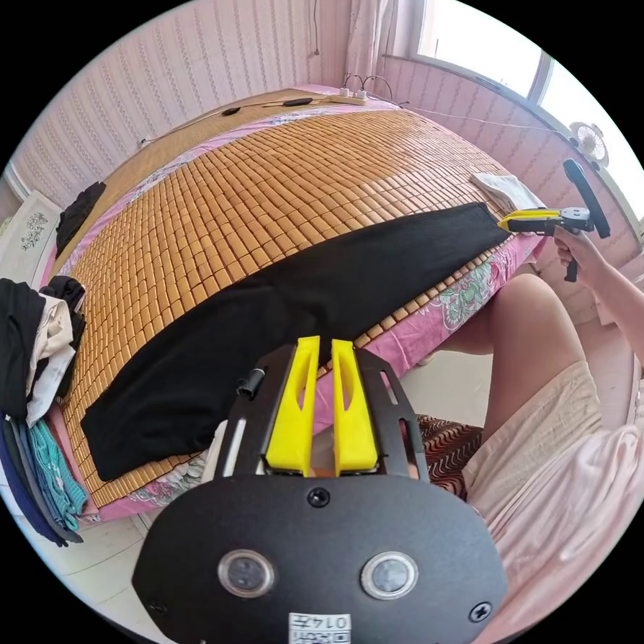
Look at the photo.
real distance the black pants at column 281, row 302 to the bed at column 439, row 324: 26.9 cm
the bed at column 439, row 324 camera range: 31.7 cm
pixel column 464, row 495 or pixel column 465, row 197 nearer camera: pixel column 464, row 495
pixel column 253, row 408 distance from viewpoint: 7.4 cm
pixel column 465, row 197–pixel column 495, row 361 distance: 43.4 cm
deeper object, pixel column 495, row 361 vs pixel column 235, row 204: pixel column 235, row 204
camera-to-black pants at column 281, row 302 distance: 30.7 cm
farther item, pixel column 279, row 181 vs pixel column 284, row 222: pixel column 279, row 181
